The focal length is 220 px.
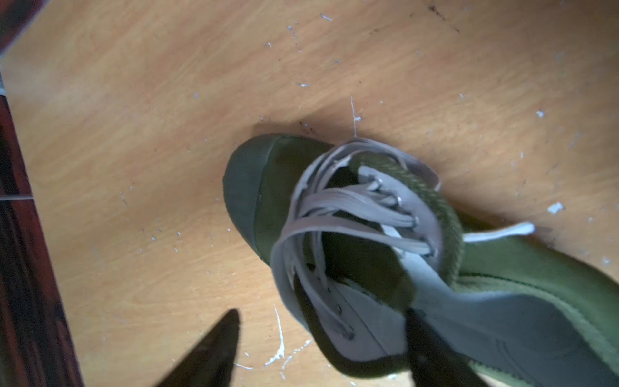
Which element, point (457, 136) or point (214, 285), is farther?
point (214, 285)

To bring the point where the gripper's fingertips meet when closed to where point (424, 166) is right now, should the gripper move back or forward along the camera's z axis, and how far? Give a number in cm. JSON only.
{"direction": "forward", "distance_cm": 5.5}

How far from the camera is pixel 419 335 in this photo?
79mm

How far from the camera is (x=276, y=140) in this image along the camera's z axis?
0.489ft

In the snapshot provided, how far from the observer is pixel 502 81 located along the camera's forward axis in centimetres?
13.9

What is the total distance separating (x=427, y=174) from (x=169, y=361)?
1.031 feet

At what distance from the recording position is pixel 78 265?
0.270m

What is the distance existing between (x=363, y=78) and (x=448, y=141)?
0.074 m

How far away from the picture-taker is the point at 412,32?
151mm

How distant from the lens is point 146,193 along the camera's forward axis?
0.757 ft

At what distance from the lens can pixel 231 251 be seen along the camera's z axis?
0.205m

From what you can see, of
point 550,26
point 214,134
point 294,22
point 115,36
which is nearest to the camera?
point 550,26

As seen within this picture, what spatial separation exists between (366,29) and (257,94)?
0.098 meters

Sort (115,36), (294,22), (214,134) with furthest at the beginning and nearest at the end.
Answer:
(115,36)
(214,134)
(294,22)

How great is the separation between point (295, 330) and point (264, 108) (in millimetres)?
183

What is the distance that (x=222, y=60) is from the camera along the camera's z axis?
0.194 metres

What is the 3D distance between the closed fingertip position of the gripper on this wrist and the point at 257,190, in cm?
8.7

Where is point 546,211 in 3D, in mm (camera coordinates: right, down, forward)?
(147, 10, 137)

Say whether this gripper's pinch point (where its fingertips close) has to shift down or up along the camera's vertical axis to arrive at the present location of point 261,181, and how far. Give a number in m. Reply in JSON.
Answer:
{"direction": "up", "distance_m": 0.059}

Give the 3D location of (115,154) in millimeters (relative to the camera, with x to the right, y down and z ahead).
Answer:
(-222, -42, 240)

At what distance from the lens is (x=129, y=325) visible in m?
0.251

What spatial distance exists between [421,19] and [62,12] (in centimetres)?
39.2

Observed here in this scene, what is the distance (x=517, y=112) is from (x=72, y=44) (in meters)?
0.439

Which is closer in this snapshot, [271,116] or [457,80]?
[457,80]

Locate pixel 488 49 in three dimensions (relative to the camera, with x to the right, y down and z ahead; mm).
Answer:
(112, -88, 140)

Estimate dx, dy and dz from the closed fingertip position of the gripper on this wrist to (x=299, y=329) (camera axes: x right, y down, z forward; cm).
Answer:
(-1.4, 6.0, 9.5)

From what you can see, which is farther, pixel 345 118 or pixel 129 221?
pixel 129 221
